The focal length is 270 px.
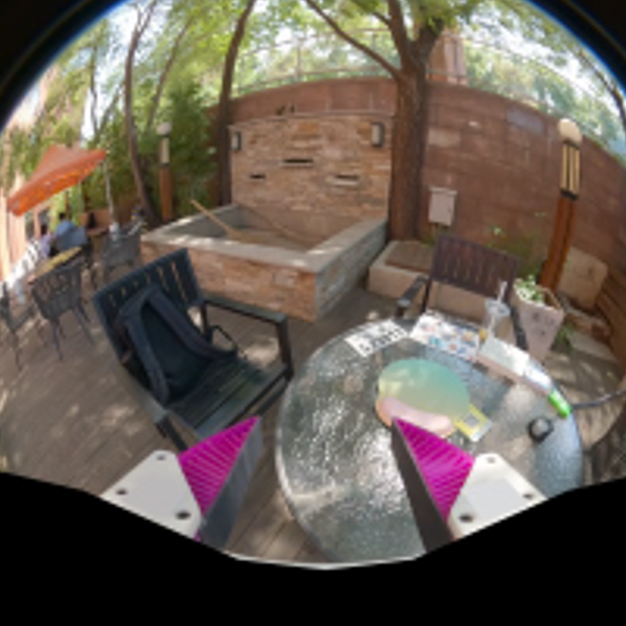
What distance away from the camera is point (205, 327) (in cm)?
122.8

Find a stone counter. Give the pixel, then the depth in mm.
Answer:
(273,261), 2036 mm

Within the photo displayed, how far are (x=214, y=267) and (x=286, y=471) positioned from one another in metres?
2.267

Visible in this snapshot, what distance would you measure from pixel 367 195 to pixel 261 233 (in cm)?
172.2

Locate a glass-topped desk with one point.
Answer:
(524,442)

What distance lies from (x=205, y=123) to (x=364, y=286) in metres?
3.399

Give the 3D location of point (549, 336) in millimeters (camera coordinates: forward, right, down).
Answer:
(1447, 1746, 158)

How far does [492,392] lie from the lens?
558 mm

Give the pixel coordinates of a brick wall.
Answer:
(320,145)

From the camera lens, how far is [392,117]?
2510 millimetres

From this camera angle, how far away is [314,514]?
1.176ft

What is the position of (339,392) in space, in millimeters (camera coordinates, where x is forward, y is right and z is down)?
(591, 58, 177)

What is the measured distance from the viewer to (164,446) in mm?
1168

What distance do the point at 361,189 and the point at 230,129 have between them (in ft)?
7.983

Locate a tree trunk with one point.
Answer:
(408, 129)

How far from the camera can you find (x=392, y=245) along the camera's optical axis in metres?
2.907

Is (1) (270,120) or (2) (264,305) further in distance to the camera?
(1) (270,120)

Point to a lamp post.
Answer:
(564,186)

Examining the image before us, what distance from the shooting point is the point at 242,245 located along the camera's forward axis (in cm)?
233.8

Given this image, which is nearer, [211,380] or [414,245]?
[211,380]

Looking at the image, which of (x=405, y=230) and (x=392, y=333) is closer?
(x=392, y=333)

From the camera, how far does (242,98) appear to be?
10.937ft

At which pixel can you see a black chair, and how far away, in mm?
[164, 342], 930 mm
